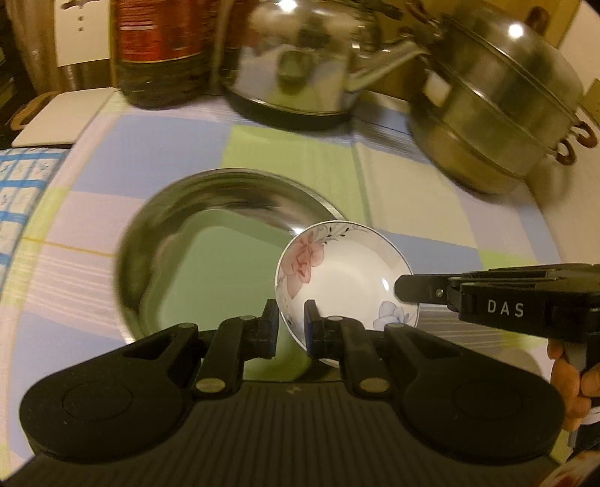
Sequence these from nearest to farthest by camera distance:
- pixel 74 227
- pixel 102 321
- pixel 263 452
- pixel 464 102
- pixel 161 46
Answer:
pixel 263 452
pixel 102 321
pixel 74 227
pixel 161 46
pixel 464 102

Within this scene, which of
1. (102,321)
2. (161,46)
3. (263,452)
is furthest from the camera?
(161,46)

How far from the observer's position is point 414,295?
176 millimetres

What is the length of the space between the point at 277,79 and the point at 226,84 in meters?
0.078

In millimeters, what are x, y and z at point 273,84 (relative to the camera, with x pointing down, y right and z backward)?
(-199, -25, -325)

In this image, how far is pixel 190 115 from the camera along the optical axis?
0.347 meters

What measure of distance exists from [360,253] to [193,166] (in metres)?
0.212

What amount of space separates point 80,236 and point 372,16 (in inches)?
16.70

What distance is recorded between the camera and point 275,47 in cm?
28.7

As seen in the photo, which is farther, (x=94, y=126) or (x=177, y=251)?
(x=94, y=126)

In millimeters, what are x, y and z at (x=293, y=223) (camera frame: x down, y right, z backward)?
(-13, 0, -263)

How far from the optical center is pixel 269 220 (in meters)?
0.262

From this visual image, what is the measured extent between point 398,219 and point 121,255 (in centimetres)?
29.3

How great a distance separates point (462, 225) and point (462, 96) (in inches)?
7.17

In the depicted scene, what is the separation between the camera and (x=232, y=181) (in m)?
0.259

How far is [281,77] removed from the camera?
1.041ft

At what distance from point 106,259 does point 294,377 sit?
0.195m

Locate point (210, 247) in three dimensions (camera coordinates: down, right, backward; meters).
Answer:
(0.010, -0.074, -0.245)

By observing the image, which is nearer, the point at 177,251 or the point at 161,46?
the point at 177,251

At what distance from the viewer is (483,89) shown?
26.8 centimetres

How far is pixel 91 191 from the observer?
249mm

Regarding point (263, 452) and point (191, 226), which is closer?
point (263, 452)

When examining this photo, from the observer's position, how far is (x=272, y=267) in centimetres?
24.9
